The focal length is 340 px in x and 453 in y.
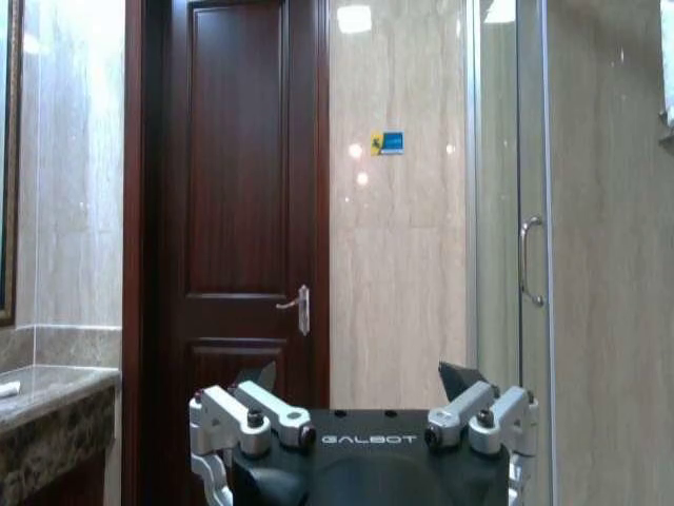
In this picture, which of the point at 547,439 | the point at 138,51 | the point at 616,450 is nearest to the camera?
the point at 547,439

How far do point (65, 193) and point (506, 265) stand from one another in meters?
1.727

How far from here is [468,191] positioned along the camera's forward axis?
1.251 meters

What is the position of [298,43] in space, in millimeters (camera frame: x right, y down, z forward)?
(-186, -658, 1425)

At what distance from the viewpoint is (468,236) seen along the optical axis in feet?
4.075

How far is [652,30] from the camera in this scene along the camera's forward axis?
119.3cm

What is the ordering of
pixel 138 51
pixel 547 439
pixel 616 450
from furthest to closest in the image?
pixel 138 51, pixel 616 450, pixel 547 439

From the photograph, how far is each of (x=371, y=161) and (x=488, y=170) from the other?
1.384 ft

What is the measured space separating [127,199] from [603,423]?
185.9 cm

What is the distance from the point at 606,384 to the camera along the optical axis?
1210mm

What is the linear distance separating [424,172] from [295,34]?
27.37 inches

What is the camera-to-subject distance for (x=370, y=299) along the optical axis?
1.277 metres

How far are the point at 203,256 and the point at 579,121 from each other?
148.7cm

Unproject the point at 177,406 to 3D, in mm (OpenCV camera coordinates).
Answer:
(-690, 470, 1420)

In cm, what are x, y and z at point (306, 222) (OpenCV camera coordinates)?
(-14.7, -10.0, 139.7)

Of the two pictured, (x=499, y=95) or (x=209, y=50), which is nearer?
(x=499, y=95)

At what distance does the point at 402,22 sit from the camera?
130.4cm

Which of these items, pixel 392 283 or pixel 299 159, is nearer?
pixel 392 283

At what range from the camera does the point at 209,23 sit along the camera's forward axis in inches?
57.76

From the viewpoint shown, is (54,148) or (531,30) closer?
(531,30)

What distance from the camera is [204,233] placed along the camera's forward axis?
4.705 feet

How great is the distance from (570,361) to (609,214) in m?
0.414

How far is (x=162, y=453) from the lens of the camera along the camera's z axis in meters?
1.416
